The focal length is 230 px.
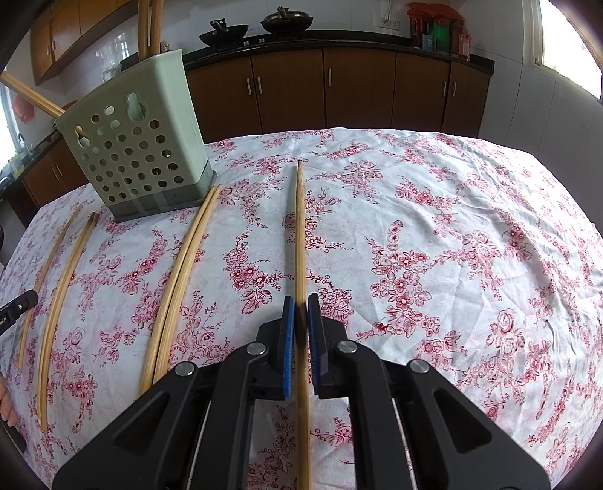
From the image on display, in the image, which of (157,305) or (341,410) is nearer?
(341,410)

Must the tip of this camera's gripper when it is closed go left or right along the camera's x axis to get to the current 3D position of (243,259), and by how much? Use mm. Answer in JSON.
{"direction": "left", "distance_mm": 42}

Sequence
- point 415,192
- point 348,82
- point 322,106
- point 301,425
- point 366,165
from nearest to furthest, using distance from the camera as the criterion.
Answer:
point 301,425
point 415,192
point 366,165
point 348,82
point 322,106

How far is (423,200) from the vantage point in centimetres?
19.0

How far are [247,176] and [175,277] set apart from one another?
0.422 feet

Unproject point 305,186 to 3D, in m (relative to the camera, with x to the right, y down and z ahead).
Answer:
(0.003, -0.054, 0.210)

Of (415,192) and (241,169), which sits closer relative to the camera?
(415,192)

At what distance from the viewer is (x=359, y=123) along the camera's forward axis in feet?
4.079

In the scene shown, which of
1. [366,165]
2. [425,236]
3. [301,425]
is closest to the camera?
[301,425]

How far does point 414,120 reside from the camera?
47.19 inches

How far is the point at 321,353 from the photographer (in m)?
0.077

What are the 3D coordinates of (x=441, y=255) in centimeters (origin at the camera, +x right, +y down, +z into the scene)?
(10.2, 0.8, 14.7)

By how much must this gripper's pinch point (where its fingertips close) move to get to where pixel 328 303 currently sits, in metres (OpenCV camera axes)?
(0.015, -0.002, 0.003)

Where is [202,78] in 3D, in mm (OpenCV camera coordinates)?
(-541, -913, 955)

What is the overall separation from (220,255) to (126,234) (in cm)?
12.4

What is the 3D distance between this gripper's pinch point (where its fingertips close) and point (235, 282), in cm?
4.8

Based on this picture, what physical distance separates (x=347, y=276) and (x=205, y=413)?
111mm

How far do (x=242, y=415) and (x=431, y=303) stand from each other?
12.2 centimetres

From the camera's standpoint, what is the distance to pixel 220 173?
23.8 cm

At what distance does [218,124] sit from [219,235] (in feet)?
4.289

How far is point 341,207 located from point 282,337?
128 mm

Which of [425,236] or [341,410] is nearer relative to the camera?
[341,410]

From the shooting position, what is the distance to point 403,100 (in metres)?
1.108

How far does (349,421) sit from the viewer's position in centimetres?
8.7

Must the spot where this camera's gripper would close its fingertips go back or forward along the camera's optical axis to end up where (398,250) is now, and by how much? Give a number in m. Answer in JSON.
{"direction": "forward", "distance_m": 0.026}

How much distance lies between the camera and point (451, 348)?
0.339ft

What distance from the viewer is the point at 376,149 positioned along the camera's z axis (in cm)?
25.3
